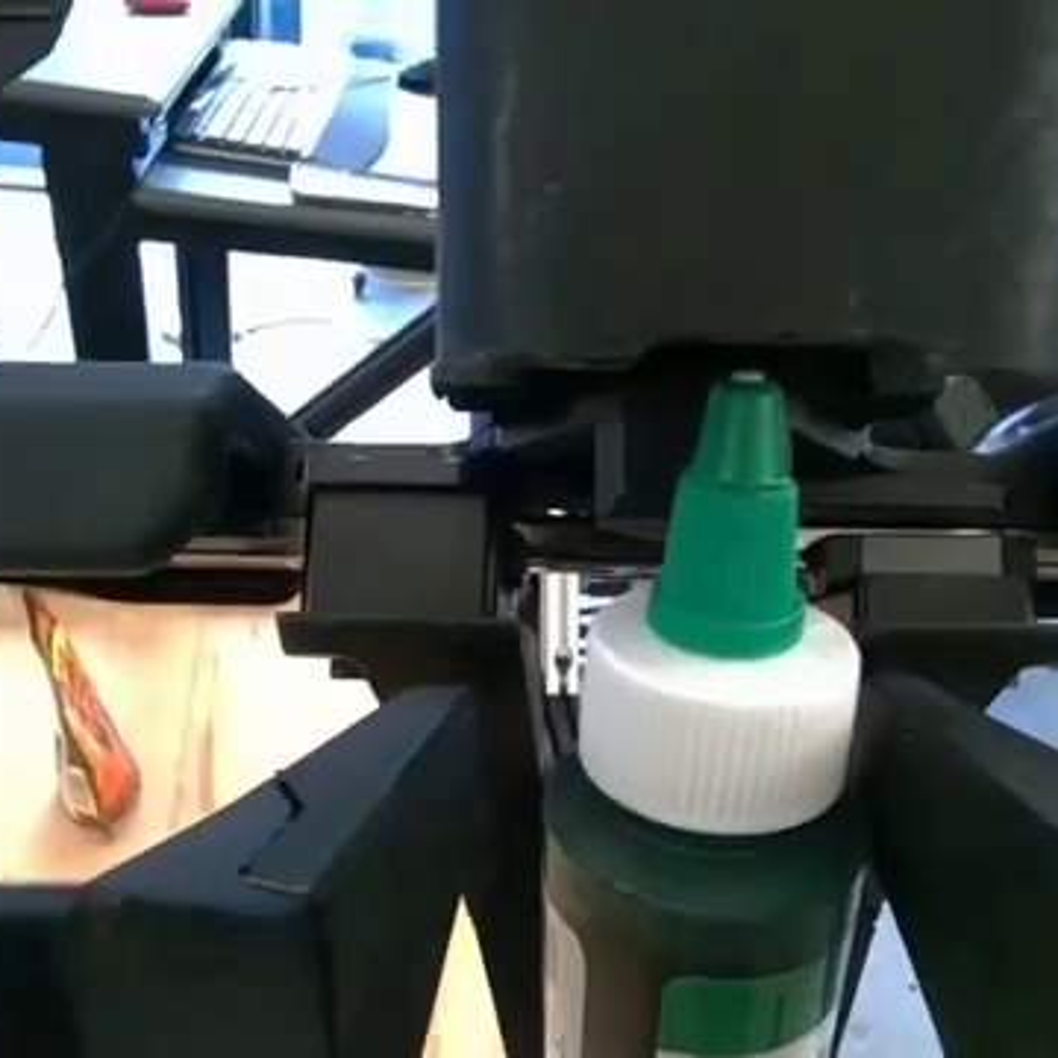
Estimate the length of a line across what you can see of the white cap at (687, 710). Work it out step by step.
Physical size ≈ 2.6 cm
Endpoints: (582, 696), (850, 734)
Size in the image = sqrt((850 - 582)^2 + (734 - 696)^2) = 271 px
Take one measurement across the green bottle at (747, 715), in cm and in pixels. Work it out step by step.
Physical size ≈ 2.6 cm
Endpoints: (583, 715), (853, 715)
Size in the image = 853 - 583 = 270 px
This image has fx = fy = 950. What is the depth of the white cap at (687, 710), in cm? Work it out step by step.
Depth = focal length * physical size / size in the image = 950 * 2.6 / 271 = 9.1 cm
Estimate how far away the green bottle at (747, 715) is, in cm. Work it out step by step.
Depth = focal length * physical size / size in the image = 950 * 2.6 / 270 = 9.1 cm
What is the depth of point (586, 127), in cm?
6.8
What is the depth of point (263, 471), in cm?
12.6
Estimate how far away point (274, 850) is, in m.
0.063
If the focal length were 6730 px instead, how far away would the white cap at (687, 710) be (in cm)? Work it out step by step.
Depth = focal length * physical size / size in the image = 6730 * 2.6 / 271 = 64.6 cm
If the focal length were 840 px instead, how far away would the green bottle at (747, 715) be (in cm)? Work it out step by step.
Depth = focal length * physical size / size in the image = 840 * 2.6 / 270 = 8.1 cm
